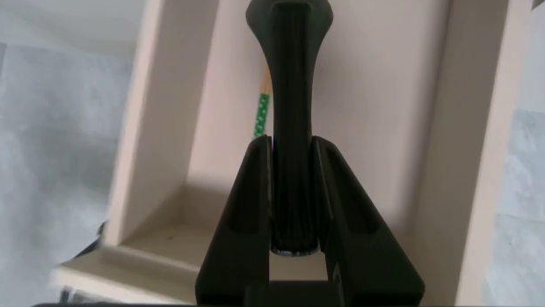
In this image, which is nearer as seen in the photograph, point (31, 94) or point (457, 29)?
point (457, 29)

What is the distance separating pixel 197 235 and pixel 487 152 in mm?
344

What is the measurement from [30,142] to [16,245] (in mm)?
355

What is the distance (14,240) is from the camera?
95.6 cm

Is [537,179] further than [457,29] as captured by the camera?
Yes

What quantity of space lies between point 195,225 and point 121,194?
14.7cm

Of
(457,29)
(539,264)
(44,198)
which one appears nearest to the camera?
(457,29)

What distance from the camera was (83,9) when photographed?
408 mm

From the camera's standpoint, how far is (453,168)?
0.998 ft

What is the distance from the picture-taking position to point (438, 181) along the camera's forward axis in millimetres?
334

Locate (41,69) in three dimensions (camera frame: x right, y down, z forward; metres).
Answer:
(-0.778, -0.285, 0.953)

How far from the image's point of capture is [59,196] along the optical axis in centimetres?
92.5

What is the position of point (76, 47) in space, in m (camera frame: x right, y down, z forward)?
(-0.442, -0.237, 0.637)

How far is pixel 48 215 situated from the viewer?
0.933 meters

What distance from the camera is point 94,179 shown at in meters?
0.908

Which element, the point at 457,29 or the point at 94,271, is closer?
the point at 94,271

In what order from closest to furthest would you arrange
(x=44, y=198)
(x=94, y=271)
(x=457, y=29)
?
1. (x=94, y=271)
2. (x=457, y=29)
3. (x=44, y=198)

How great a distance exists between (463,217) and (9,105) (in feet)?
4.290

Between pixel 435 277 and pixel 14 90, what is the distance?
1.295 m

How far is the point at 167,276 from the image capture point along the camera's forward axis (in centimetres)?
28.7

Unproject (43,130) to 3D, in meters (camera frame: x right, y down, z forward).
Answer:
(-0.766, -0.076, 0.945)

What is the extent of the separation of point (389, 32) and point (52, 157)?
1.056 meters

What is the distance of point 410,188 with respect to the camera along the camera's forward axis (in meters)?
0.391
